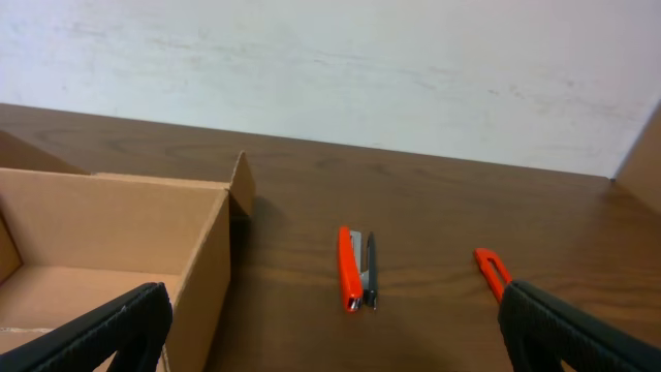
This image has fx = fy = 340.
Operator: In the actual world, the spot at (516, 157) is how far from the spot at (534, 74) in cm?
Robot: 15.4 centimeters
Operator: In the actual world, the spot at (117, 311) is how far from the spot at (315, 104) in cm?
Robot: 54.4 centimeters
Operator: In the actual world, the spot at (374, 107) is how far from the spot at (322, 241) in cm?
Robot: 30.5 centimeters
